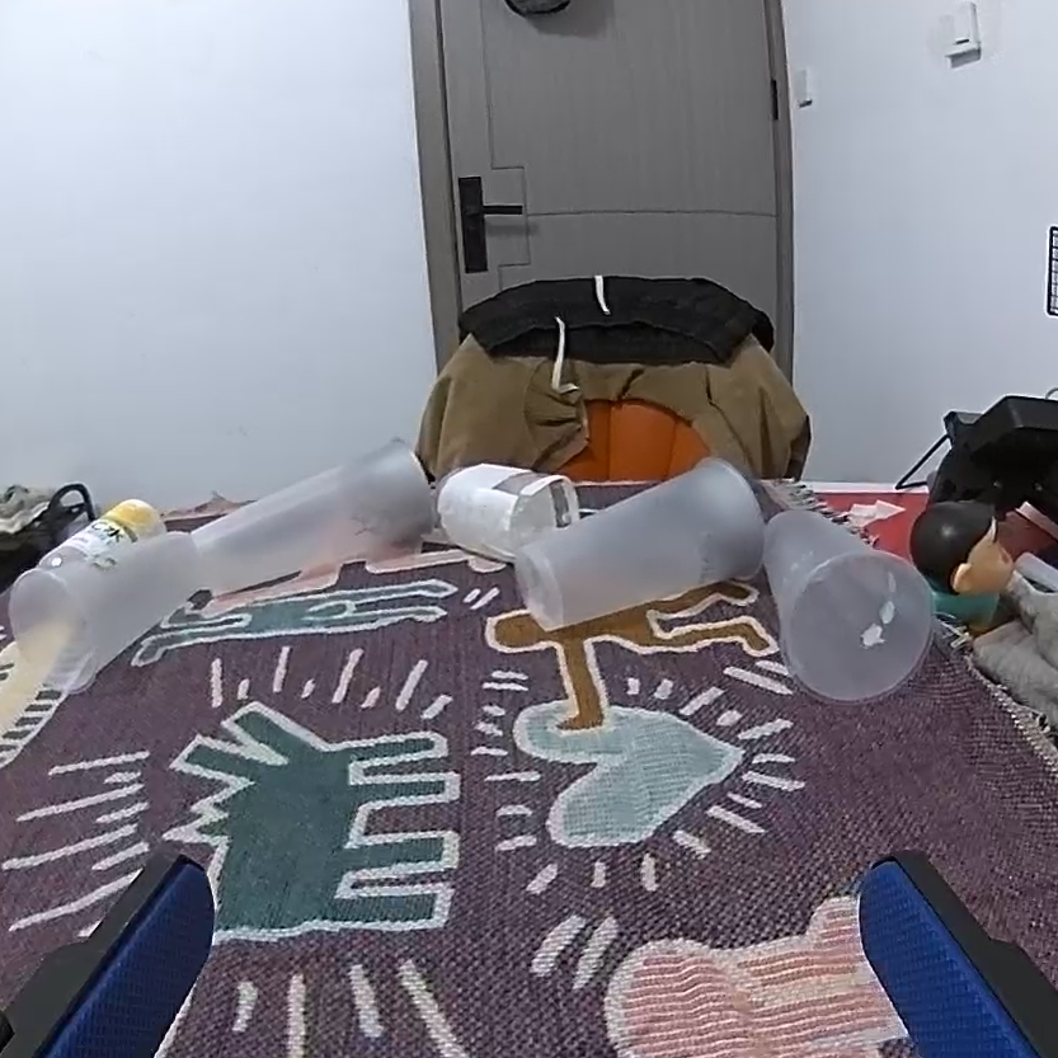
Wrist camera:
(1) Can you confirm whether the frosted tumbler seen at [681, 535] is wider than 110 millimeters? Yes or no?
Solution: no
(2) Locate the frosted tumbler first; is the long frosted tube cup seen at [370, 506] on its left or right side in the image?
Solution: left
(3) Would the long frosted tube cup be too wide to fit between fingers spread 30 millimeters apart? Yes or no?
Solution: yes
